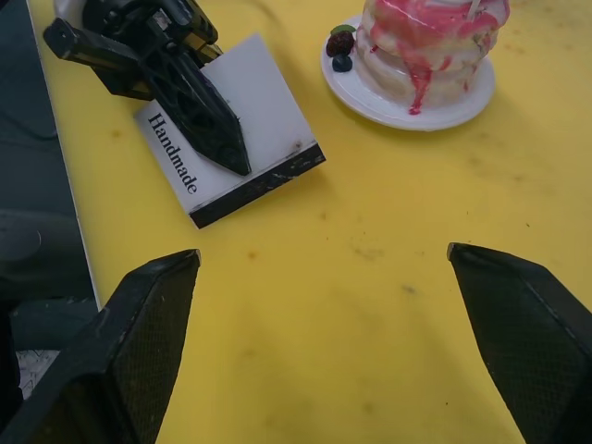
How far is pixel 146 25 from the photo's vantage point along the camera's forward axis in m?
0.182

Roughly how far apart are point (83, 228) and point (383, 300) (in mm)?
172

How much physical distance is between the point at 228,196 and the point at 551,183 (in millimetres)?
199

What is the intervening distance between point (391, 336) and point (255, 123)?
0.131 metres

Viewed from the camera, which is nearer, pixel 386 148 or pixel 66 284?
pixel 386 148

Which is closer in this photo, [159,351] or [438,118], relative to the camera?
[159,351]

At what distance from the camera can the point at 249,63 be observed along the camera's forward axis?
192 mm

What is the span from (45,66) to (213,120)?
18.2 centimetres

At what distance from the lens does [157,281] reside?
0.076 m

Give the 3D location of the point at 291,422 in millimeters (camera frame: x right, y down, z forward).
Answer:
(-2, 91, 157)

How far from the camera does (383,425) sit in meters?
0.157

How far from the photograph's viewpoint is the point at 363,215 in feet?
0.679

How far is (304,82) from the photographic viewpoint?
0.260 meters

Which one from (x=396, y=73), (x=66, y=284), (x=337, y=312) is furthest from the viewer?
(x=66, y=284)

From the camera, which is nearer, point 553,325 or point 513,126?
point 553,325

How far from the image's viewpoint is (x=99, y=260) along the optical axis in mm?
195

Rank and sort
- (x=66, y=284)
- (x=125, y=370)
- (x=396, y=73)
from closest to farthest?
(x=125, y=370), (x=396, y=73), (x=66, y=284)

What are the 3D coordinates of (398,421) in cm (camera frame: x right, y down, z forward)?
(4.6, 9.1, 15.7)

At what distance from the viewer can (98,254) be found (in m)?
0.196

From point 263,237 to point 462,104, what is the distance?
0.157 metres

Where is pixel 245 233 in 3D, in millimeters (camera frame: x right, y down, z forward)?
(-28, 9, 201)

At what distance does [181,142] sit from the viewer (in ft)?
0.664
